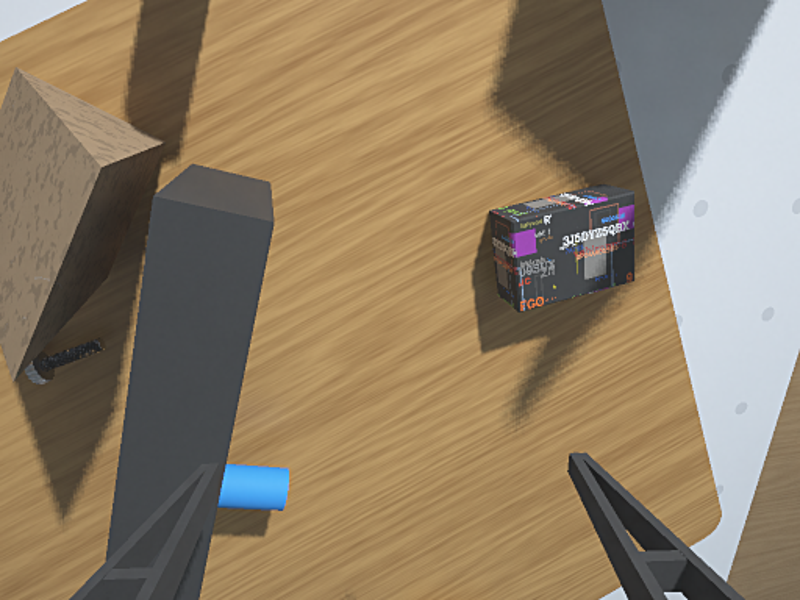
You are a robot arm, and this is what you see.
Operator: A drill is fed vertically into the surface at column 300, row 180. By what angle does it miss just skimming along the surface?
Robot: 90 deg
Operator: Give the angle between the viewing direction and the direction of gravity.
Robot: 25 deg
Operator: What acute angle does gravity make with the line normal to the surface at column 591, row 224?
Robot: 0 deg
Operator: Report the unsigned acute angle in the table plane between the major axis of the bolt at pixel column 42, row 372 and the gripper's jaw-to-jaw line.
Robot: 16 deg
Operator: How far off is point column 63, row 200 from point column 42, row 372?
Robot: 0.097m
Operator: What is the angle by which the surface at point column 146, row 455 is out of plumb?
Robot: 90 deg
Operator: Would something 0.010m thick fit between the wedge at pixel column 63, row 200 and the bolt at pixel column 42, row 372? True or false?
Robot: true
